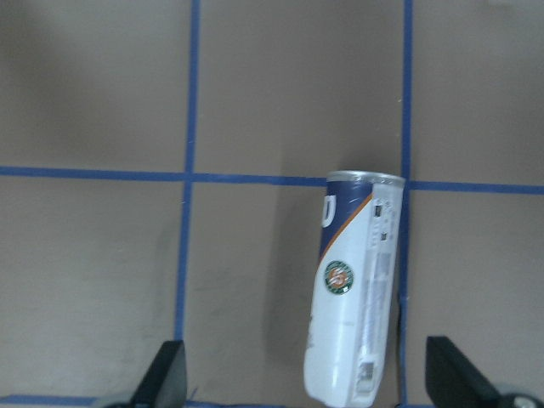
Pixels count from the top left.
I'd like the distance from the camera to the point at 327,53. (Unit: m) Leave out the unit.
0.428
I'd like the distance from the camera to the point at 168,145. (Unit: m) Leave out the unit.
0.420
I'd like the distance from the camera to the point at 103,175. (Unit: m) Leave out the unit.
0.417
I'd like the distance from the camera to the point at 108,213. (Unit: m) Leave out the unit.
0.416
